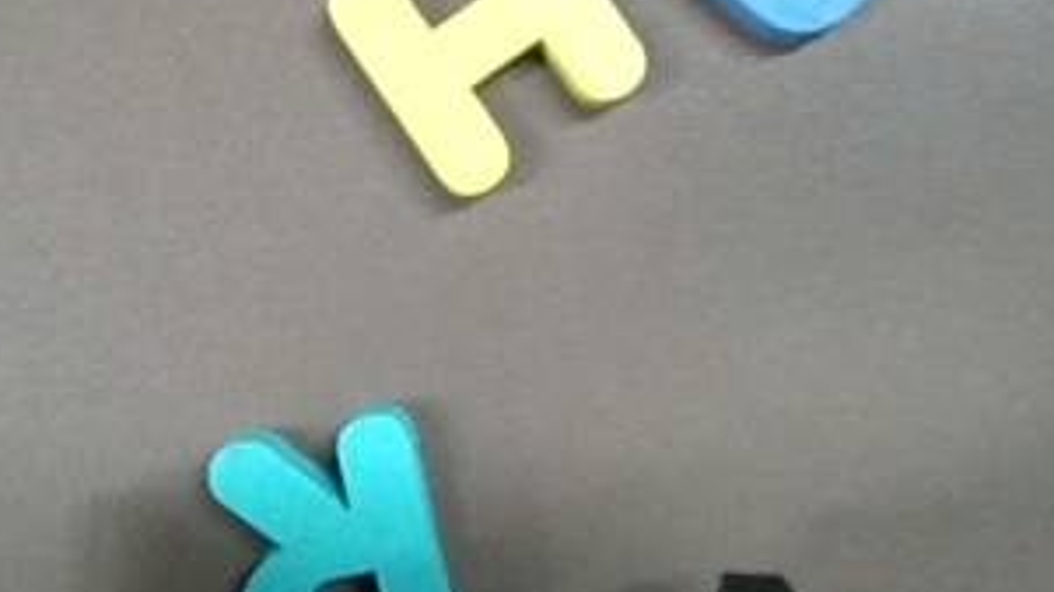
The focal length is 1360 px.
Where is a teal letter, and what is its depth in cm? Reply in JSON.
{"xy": [372, 530], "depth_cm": 16.3}
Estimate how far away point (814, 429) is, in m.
0.169
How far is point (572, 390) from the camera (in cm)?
17.0
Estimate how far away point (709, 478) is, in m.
0.169
